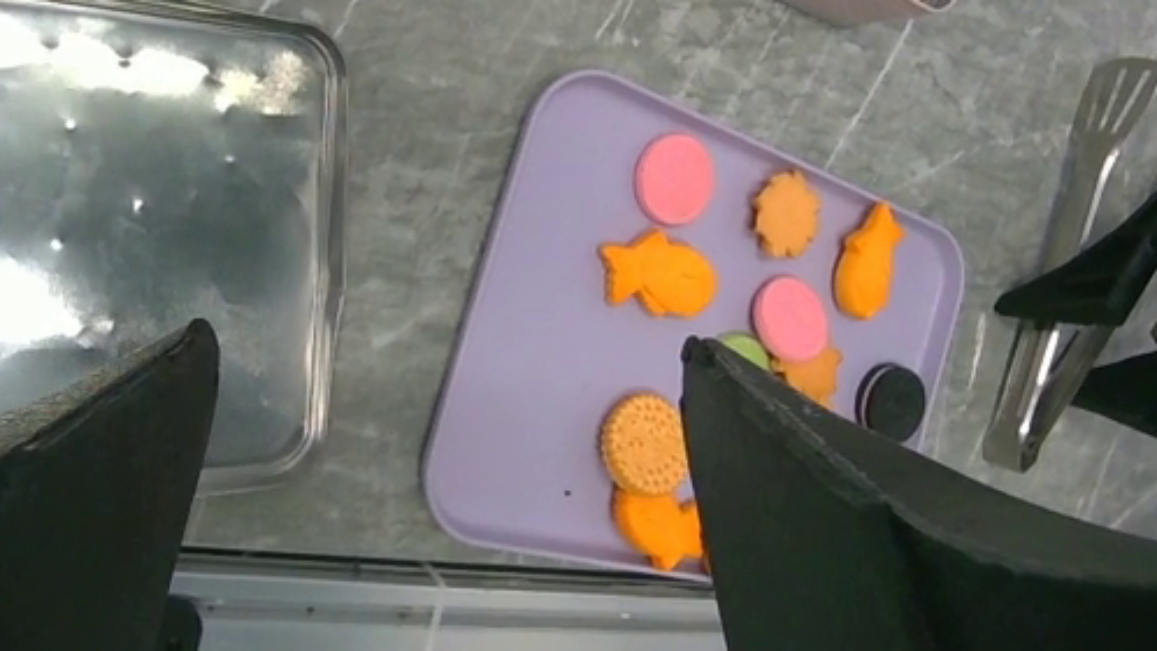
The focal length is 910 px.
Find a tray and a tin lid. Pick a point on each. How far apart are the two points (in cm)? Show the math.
Tray: pixel (549, 354), depth ≈ 42.3 cm
Tin lid: pixel (33, 173), depth ≈ 32.4 cm
Offset in the image plane ≈ 20.7 cm
Depth offset = 42.3 - 32.4 = 9.9 cm
Straight-line distance = sqrt(offset in the image plane^2 + depth offset^2) = sqrt(20.7^2 + 9.9^2) = 22.9 cm
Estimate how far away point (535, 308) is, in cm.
41.8
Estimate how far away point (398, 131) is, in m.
0.385
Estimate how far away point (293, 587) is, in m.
0.380
